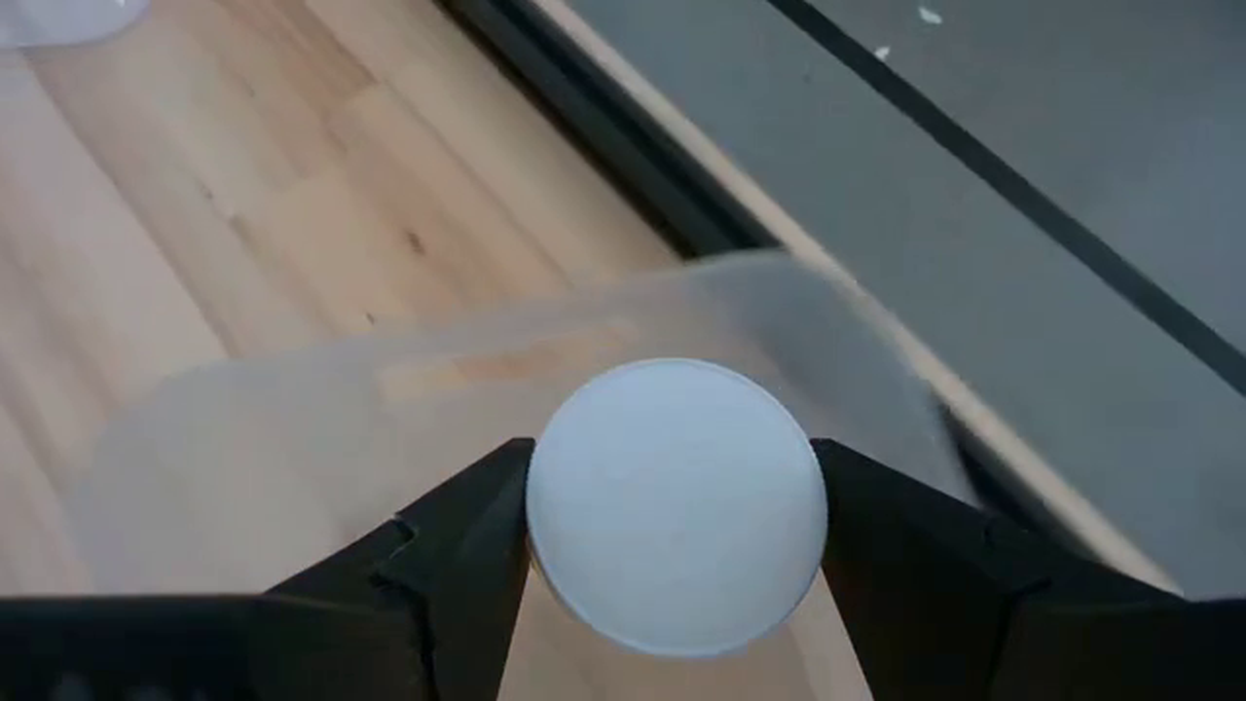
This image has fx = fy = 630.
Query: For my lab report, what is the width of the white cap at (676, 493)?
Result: Around 0.044 m.
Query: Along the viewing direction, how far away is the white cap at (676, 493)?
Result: Around 0.094 m.
